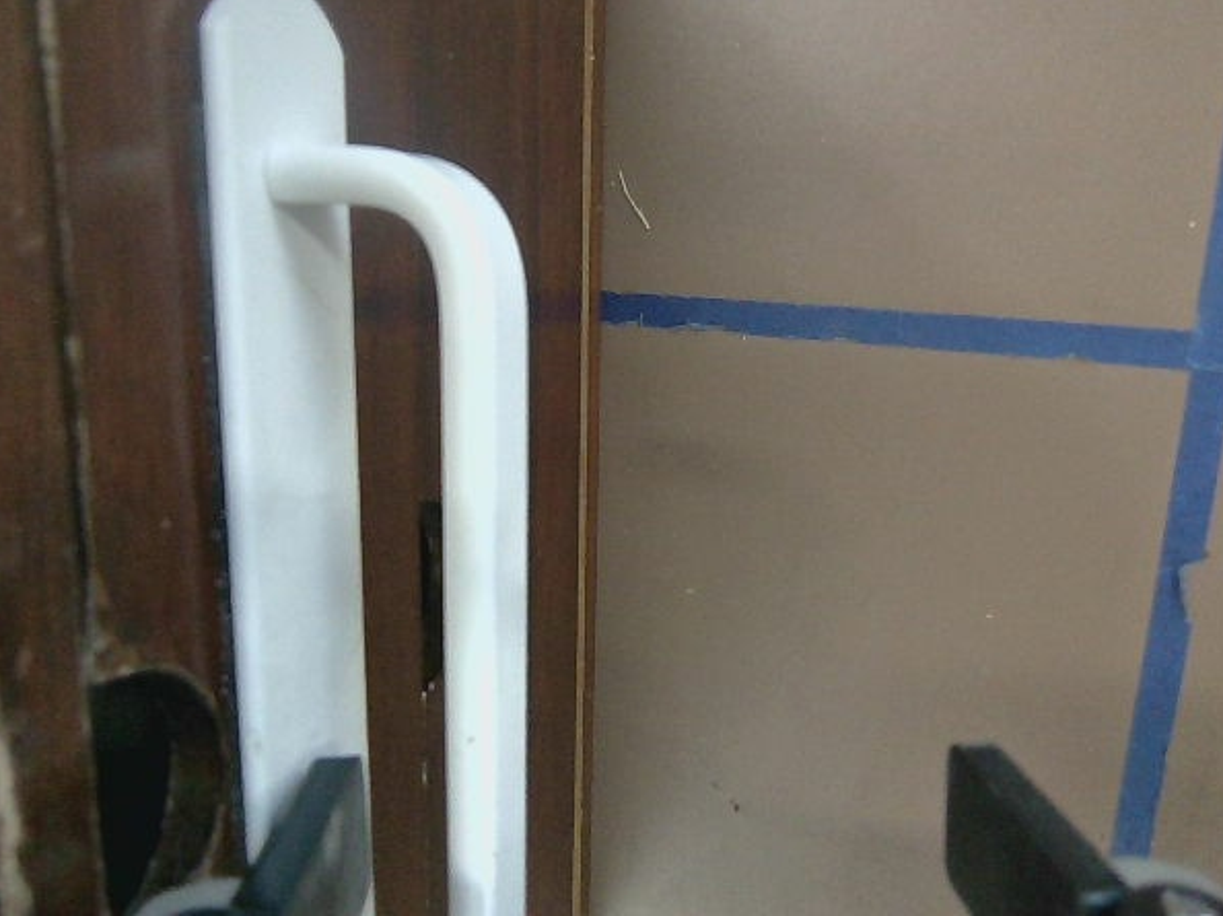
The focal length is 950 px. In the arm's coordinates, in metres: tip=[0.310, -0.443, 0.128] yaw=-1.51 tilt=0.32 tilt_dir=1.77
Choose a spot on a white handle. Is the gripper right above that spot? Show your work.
White handle: pixel (480, 546)
Where the gripper would land: (759, 560)
Gap right in the image ~ -0.014 m
Gap up in the image ~ 0.047 m
Image right, in the arm's axes = (cos(yaw), sin(yaw)) = (cos(-1.51), sin(-1.51)) = (0.061, -0.998)
Image up, in the arm's axes = (-sin(yaw), cos(yaw)) = (0.998, 0.061)
Move = gap right * image right + gap up * image up = -0.014 * (0.061, -0.998) + 0.047 * (0.998, 0.061) = (0.046, 0.017) m
Goal = tip + move = (0.310, -0.443) + (0.046, 0.017) = (0.356, -0.426) m
Distance to move = sqrt(0.046**2 + 0.017**2) = 0.049 m
Lined up (within 0.02 m)? 0.049 >= 0.02, so no
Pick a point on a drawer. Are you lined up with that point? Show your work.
Drawer: pixel (534, 132)
Where the gripper would land: (759, 560)
Gap right in the image ~ -0.048 m
Gap up in the image ~ 0.118 m
Image right, in the arm's axes = (cos(yaw), sin(yaw)) = (cos(-1.51), sin(-1.51)) = (0.061, -0.998)
Image up, in the arm's axes = (-sin(yaw), cos(yaw)) = (0.998, 0.061)
Move = gap right * image right + gap up * image up = -0.048 * (0.061, -0.998) + 0.118 * (0.998, 0.061) = (0.115, 0.055) m
Goal = tip + move = (0.310, -0.443) + (0.115, 0.055) = (0.425, -0.388) m
Distance to move = sqrt(0.115**2 + 0.055**2) = 0.127 m
Lined up (within 0.02 m)? 0.127 >= 0.02, so no
